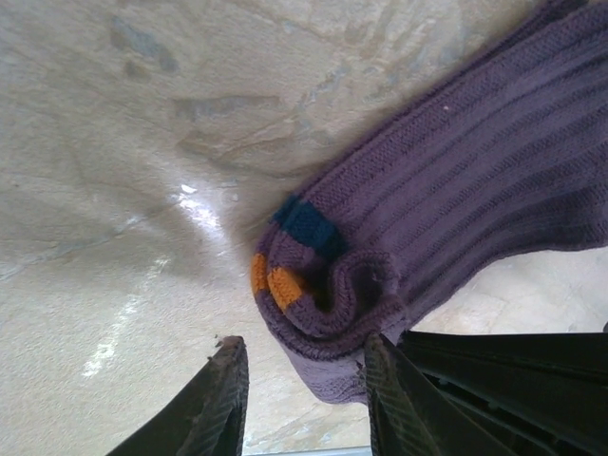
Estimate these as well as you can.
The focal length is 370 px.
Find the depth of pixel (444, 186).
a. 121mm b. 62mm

a

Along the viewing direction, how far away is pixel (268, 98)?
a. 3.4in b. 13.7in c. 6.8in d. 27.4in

a

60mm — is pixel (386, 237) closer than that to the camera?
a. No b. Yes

a

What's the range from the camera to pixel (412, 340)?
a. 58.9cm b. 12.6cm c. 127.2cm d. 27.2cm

b

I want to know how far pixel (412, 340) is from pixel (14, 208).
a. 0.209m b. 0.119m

b

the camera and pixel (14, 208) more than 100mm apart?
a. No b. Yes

a

